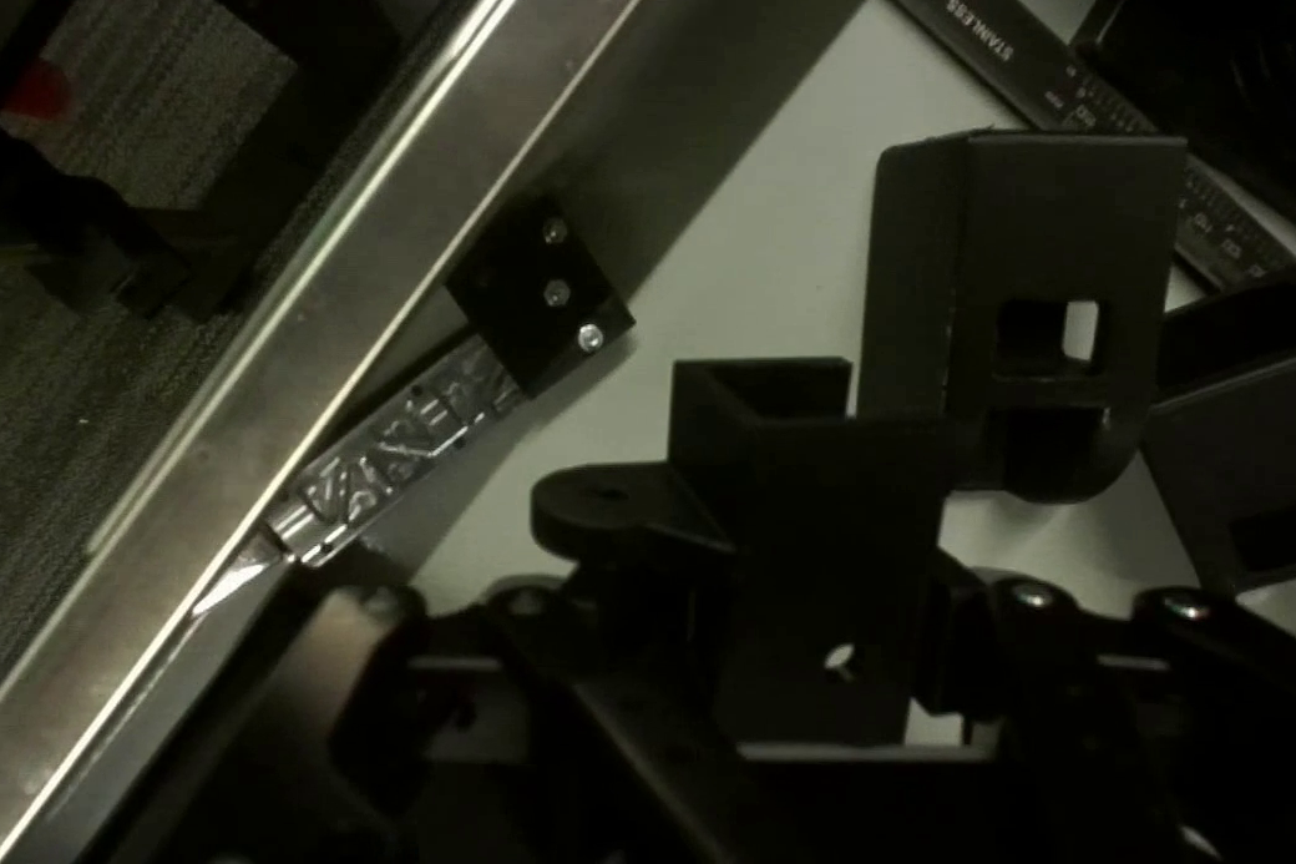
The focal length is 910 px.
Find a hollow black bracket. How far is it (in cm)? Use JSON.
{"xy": [1022, 223], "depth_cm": 17.4}
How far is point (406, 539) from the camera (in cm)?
22.3
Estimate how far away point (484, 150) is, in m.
0.14
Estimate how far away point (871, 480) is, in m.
0.13
